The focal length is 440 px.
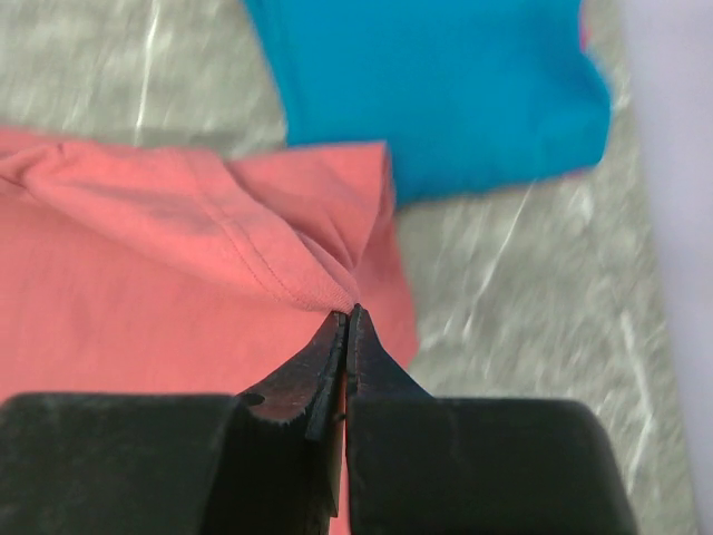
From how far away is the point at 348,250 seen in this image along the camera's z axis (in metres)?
0.270

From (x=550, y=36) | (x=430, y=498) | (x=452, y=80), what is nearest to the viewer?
(x=430, y=498)

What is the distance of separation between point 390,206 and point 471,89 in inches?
3.38

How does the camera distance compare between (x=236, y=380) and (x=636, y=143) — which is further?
(x=636, y=143)

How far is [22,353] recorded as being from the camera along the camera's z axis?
0.258m

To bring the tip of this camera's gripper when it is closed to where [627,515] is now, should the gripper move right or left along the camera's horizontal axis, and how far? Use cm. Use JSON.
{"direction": "right", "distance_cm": 2.3}

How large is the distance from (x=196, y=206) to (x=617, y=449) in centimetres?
36.9

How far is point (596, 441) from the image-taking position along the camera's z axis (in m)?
0.032

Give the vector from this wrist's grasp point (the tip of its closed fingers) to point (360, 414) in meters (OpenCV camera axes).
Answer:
(0.005, -0.007, -0.116)

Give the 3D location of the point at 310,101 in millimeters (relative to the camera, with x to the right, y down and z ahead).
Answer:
(-32, -95, 253)

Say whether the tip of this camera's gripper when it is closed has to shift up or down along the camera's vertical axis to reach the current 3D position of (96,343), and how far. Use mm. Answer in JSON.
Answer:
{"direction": "down", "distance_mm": 30}

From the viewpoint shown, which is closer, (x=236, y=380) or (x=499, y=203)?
(x=236, y=380)

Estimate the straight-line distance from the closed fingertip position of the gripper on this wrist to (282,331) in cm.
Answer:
14.8

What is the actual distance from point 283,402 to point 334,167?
8.18 inches

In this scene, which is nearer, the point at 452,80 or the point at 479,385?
the point at 452,80

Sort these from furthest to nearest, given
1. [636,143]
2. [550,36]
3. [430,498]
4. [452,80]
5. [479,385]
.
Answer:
[636,143], [479,385], [550,36], [452,80], [430,498]

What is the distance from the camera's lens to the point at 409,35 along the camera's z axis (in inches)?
10.07

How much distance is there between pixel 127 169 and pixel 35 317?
10.5cm

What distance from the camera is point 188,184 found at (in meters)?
0.257

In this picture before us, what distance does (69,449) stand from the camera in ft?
0.103

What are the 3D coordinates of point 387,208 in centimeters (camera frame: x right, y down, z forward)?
(1.4, -3.7, 28.5)

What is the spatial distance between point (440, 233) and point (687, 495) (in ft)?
1.023

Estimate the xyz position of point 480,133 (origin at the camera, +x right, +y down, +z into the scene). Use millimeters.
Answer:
(70, -80, 266)

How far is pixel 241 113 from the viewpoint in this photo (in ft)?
0.960

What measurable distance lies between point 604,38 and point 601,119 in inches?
5.27

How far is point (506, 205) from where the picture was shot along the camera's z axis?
336 mm

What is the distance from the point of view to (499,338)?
1.087 feet
